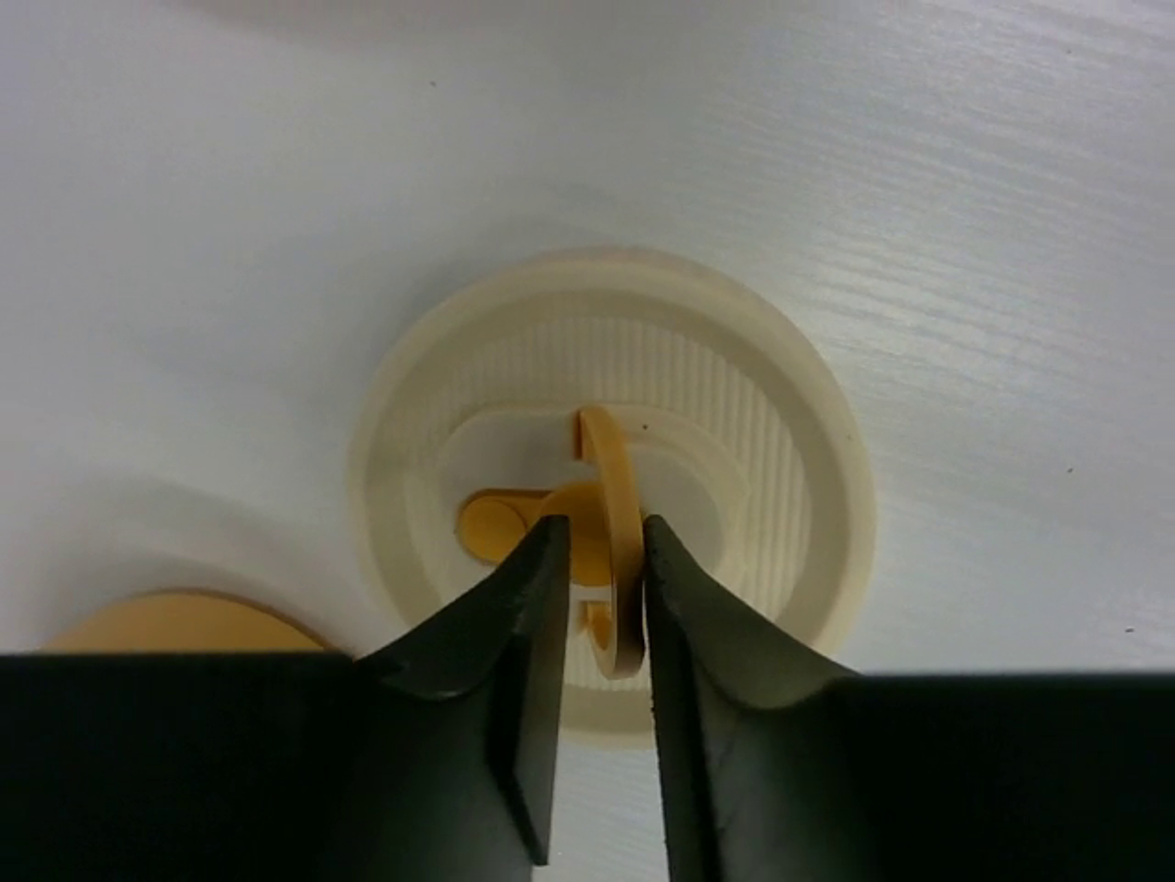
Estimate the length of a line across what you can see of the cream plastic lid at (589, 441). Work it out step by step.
Physical size ≈ 11.5 cm
Opposite edges: (359, 427), (866, 459)
Apparent size = sqrt((866 - 359)^2 + (459 - 427)^2) = 508 px
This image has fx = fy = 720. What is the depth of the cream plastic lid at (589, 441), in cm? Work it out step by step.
Depth = focal length * physical size / apparent size = 720 * 11.5 / 508 = 16.3 cm
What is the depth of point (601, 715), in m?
0.183
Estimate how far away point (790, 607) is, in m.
0.162
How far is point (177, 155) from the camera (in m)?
0.158
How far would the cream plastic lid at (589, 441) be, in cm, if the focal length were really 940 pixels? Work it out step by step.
Depth = focal length * physical size / apparent size = 940 * 11.5 / 508 = 21.3 cm
